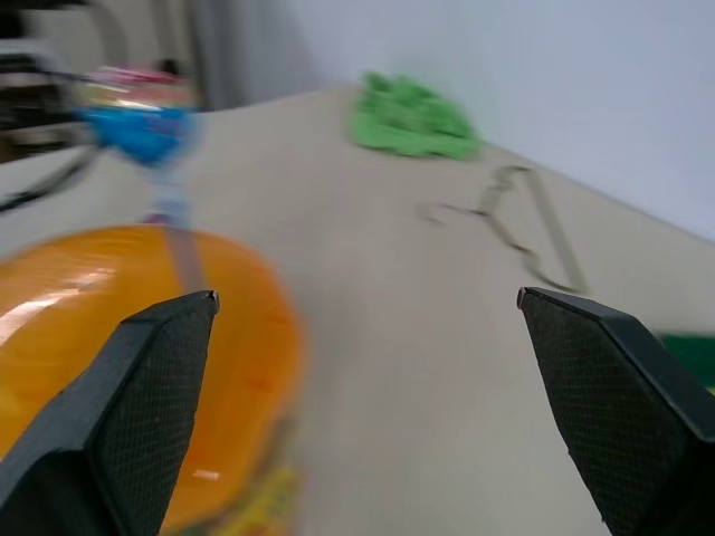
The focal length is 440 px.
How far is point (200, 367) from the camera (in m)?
0.094
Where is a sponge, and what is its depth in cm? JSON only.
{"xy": [398, 116], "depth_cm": 67.1}
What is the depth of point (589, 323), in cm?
7.5
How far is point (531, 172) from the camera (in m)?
0.607
